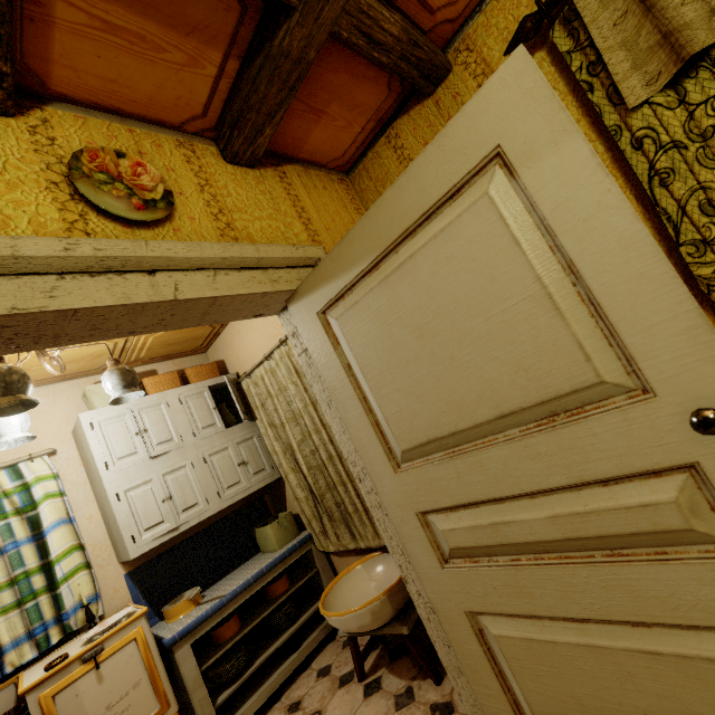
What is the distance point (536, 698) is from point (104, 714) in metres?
2.35

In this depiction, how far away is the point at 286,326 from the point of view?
1.63 meters

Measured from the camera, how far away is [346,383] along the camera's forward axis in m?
1.40

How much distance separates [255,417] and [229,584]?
4.42ft

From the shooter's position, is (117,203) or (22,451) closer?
(117,203)

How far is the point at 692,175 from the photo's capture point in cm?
118

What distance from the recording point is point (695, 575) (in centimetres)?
80

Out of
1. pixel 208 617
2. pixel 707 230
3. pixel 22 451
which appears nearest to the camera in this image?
pixel 707 230

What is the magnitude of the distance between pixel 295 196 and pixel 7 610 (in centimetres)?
317

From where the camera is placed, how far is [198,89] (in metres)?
1.38

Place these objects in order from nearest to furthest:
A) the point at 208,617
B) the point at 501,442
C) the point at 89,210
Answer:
the point at 501,442 → the point at 89,210 → the point at 208,617

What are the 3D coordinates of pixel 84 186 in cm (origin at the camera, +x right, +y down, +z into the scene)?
(-84, -53, 110)

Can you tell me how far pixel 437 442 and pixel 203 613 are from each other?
7.72 ft

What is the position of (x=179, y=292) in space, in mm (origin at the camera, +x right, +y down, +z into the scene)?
(-570, -209, 1144)

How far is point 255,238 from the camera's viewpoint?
59.4 inches

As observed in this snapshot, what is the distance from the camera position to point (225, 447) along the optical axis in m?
3.20

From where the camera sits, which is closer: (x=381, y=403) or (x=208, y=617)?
(x=381, y=403)

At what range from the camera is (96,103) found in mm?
1261

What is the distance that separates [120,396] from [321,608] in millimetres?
1812

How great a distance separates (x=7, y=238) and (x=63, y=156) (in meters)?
0.44

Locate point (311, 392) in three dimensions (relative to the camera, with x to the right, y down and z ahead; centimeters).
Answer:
(-36, 27, 278)

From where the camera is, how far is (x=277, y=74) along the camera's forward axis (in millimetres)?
1333

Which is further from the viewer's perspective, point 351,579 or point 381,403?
point 351,579
